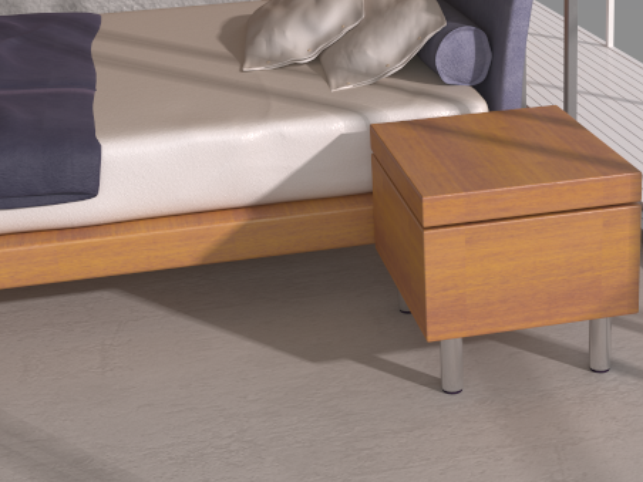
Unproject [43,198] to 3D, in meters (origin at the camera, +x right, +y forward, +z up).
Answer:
(-0.78, 3.57, 0.12)

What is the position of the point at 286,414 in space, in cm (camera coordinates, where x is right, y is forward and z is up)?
(-9, 323, -44)

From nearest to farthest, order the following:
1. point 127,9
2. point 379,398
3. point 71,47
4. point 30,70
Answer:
1. point 379,398
2. point 30,70
3. point 71,47
4. point 127,9

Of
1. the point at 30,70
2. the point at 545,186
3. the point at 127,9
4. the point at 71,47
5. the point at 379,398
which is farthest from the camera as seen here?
the point at 127,9

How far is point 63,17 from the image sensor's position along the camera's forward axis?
16.4 feet

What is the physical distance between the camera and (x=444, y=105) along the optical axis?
372 centimetres

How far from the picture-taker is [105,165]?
3599 millimetres

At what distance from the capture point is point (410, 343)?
140 inches

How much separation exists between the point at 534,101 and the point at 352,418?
2.58m

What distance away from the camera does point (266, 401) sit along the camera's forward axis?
330 cm

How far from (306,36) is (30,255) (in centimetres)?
124

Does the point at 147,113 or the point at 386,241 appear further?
the point at 147,113

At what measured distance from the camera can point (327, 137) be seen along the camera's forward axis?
12.0 ft

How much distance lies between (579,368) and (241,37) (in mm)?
1970

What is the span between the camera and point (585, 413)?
3138 millimetres

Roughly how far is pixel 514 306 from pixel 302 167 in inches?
33.4

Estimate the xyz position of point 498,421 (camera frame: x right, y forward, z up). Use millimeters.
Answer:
(438, 3127, -445)

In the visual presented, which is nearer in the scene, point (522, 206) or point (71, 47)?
point (522, 206)

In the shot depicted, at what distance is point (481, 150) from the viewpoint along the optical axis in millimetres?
3306

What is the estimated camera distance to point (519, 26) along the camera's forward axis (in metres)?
3.73

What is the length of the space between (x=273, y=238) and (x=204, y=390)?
0.54 metres

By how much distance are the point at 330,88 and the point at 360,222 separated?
467mm
